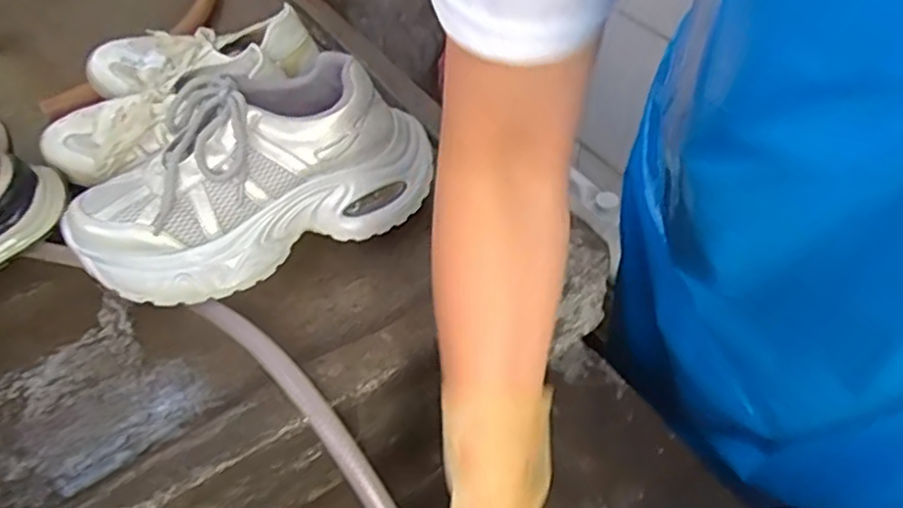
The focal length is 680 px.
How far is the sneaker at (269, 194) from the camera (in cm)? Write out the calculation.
Edges: (74, 253), (411, 115)
True size parallel to the image plane: about 27.9 cm
Size in the image = sqrt((411 - 74)^2 + (253 - 115)^2) = 364 px
Distance = focal length * true size / size in the image = 680 * 27.9 / 364 = 52.1 cm
